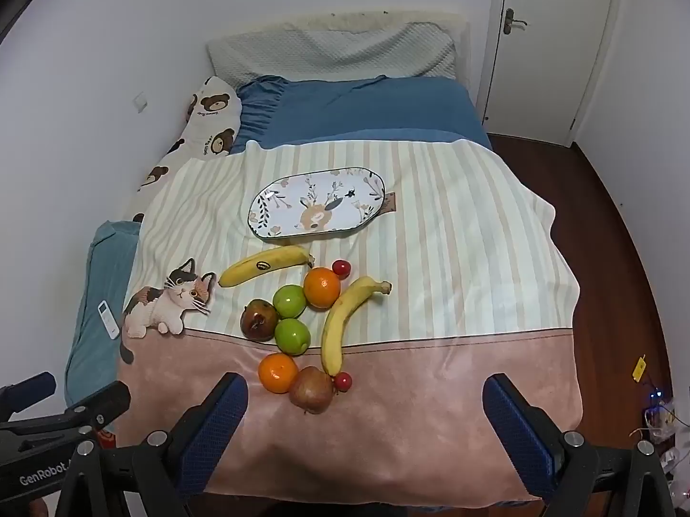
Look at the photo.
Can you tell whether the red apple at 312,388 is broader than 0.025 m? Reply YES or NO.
YES.

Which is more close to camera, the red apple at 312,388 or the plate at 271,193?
The red apple.

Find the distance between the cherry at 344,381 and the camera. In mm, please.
Approx. 421 mm.

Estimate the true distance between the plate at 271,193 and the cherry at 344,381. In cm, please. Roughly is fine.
Approx. 42 cm.

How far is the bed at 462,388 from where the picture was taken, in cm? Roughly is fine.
Approx. 39 cm.

